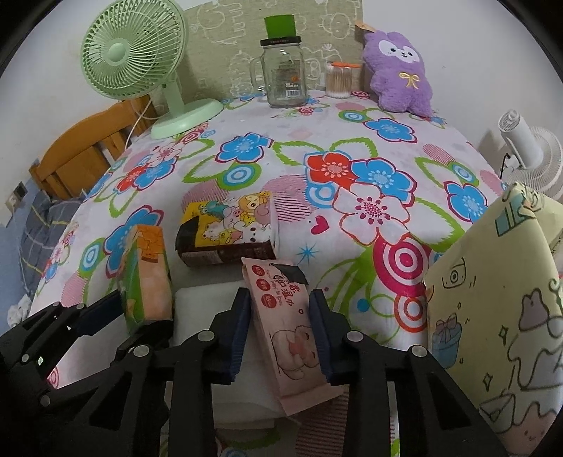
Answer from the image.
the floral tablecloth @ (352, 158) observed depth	21.8 centimetres
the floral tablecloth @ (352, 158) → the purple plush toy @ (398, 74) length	25.2 centimetres
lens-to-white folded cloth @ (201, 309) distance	11.1 centimetres
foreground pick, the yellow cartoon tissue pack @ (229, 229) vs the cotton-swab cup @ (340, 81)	The yellow cartoon tissue pack
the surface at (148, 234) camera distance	12.3 centimetres
